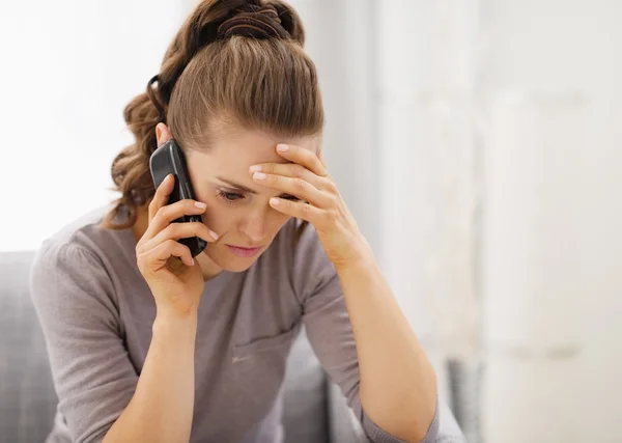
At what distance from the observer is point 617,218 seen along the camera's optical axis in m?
1.85

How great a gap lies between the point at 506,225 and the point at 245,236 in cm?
111

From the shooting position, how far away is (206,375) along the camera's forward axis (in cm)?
119

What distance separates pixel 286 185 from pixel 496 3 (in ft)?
3.83

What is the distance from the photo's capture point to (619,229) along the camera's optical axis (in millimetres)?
1854

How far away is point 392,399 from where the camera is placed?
1060 mm

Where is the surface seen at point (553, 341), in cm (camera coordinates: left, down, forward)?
(-71, 35, 194)

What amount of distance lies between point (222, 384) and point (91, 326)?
27cm

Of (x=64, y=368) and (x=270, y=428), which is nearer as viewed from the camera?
(x=64, y=368)

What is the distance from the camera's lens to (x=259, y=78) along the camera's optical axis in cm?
93

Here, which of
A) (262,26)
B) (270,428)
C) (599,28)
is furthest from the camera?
(599,28)

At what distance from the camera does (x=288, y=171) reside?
0.94 metres

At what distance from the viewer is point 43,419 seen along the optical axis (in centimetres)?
142

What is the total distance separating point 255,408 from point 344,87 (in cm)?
90

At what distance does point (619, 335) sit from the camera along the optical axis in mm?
1880

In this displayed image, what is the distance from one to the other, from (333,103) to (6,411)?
1.07m

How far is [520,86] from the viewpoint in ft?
5.98

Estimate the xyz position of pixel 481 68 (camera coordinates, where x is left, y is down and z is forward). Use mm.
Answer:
(-466, -416, 1816)

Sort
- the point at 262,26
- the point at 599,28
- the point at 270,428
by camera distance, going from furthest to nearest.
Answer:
the point at 599,28, the point at 270,428, the point at 262,26

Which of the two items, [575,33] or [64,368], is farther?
[575,33]

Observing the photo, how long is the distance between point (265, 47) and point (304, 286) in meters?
0.46

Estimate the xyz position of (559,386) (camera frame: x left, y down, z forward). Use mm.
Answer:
(-732, 486, 1960)

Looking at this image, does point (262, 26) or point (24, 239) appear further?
point (24, 239)
